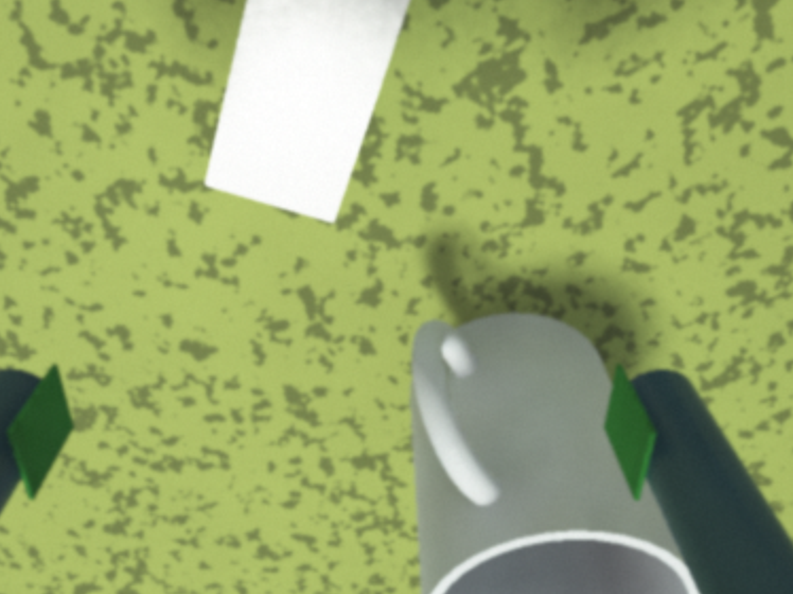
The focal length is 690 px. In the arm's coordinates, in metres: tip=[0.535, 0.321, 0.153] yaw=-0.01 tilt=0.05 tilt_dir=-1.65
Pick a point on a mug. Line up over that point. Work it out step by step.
Mug: at (535, 493)
Spot straight below the gripper: (357, 128)
Error right in the image ≈ 0.053 m
Error up in the image ≈ -0.078 m
Image right, in the arm's axes = (cos(yaw), sin(yaw)) = (cos(-0.01), sin(-0.01)) = (1.000, -0.010)
Image up, in the arm's axes = (-sin(yaw), cos(yaw)) = (0.010, 1.000)
Move = error right * image right + error up * image up = 0.053 * (1.000, -0.010) + (-0.078) * (0.010, 1.000) = (0.052, -0.079) m
Goal = tip + move = (0.535, 0.321) + (0.052, -0.079) = (0.587, 0.242) m
Length of the move = sqrt(0.052^2 + (-0.079)^2) = 0.095 m
Lined up to begin with (within 0.02 m)? 0.095 >= 0.02, so no
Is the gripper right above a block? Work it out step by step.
Block: at (319, 26)
Spot straight below the gripper: (357, 128)
Error right in the image ≈ -0.008 m
Error up in the image ≈ 0.042 m
Image right, in the arm's axes = (cos(yaw), sin(yaw)) = (cos(-0.01), sin(-0.01)) = (1.000, -0.010)
Image up, in the arm's axes = (-sin(yaw), cos(yaw)) = (0.010, 1.000)
Move = error right * image right + error up * image up = -0.008 * (1.000, -0.010) + 0.042 * (0.010, 1.000) = (-0.008, 0.042) m
Goal = tip + move = (0.535, 0.321) + (-0.008, 0.042) = (0.527, 0.363) m
Length of the move = sqrt((-0.008)^2 + 0.042^2) = 0.043 m
Lined up (within 0.02 m)? 0.043 >= 0.02, so no
